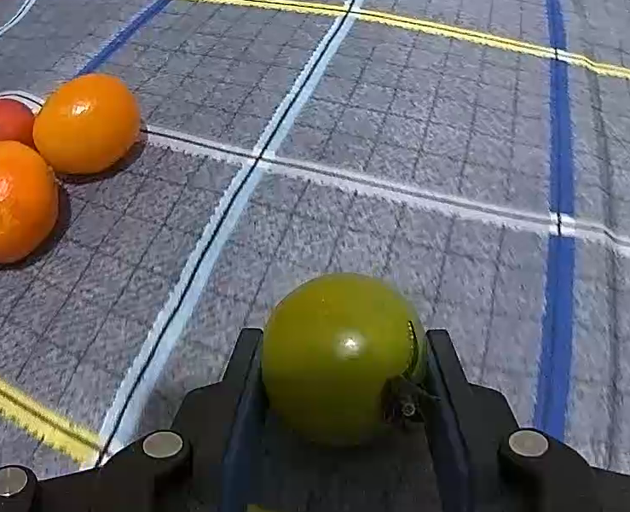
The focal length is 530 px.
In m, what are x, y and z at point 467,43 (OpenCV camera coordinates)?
(0.070, -0.096, 0.219)

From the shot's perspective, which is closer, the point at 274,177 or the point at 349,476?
the point at 349,476

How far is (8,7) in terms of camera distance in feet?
0.90

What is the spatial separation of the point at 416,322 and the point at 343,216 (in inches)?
2.59

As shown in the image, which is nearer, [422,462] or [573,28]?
[422,462]

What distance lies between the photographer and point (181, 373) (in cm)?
13.2

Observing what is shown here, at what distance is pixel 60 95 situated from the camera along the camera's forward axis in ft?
0.52

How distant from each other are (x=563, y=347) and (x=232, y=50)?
7.12 inches

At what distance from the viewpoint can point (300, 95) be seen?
0.20 metres

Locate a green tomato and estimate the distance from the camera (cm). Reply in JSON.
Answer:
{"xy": [342, 357], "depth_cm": 9.4}

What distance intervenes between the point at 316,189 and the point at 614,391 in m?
0.11

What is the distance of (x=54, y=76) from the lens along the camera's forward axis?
0.21 metres

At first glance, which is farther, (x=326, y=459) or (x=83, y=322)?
(x=83, y=322)

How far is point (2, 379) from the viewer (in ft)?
0.43

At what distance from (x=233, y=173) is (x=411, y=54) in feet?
0.33

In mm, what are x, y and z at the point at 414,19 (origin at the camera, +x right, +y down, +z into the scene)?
(48, -114, 233)

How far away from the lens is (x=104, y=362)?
0.13 m

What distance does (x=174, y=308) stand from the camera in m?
0.14
